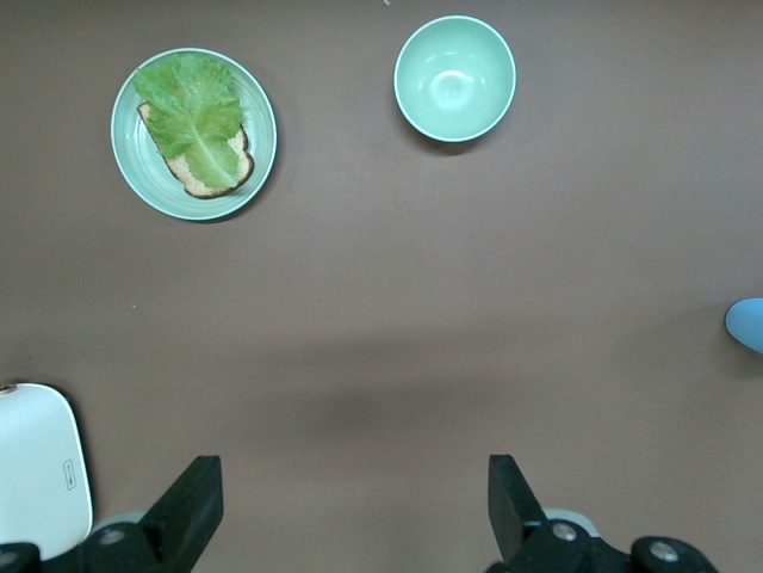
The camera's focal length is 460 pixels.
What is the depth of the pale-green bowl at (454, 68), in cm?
51.3
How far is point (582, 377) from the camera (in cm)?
60.5
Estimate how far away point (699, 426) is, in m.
0.611
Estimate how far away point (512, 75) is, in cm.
51.0
